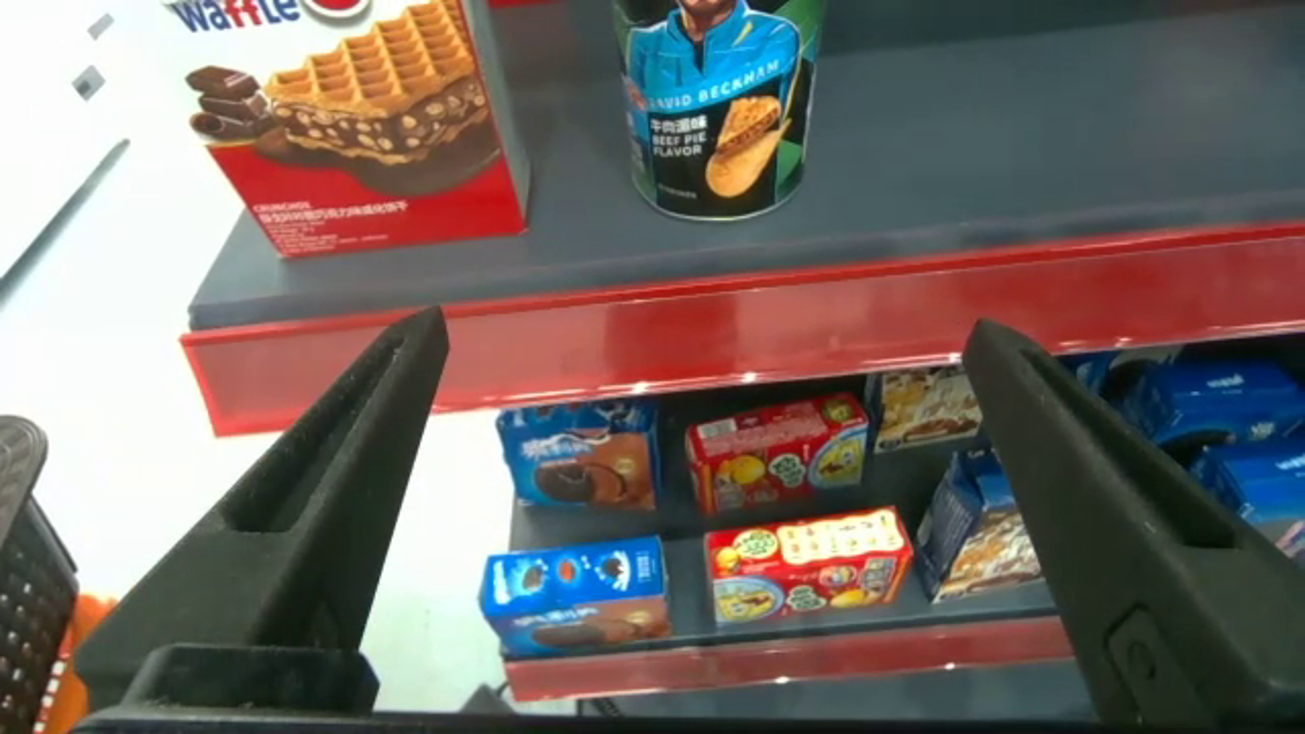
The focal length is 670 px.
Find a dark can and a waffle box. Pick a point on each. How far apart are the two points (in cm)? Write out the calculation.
Dark can: at (718, 54), depth: about 19.9 cm
Waffle box: at (347, 113), depth: about 20.9 cm
Gap in the image plane: about 11.7 cm
Depth gap = 20.9 - 19.9 = 1.0 cm
Total distance = sqrt(gap in the image plane^2 + depth gap^2) = sqrt(11.7^2 + 1.0^2) = 11.7 cm
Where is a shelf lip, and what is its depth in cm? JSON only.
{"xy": [1008, 641], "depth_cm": 52.8}
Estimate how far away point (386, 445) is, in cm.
10.0
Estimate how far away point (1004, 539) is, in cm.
47.0
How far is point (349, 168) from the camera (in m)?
0.223
